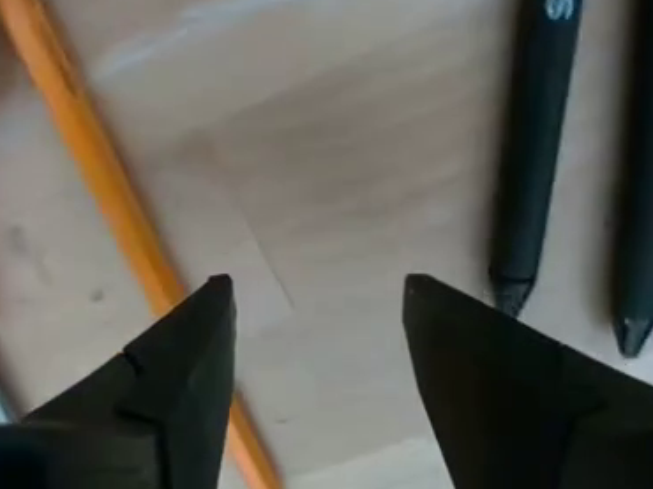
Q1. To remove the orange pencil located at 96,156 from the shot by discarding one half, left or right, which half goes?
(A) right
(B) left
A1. (B) left

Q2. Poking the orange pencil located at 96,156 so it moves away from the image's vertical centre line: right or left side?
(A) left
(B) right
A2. (B) right

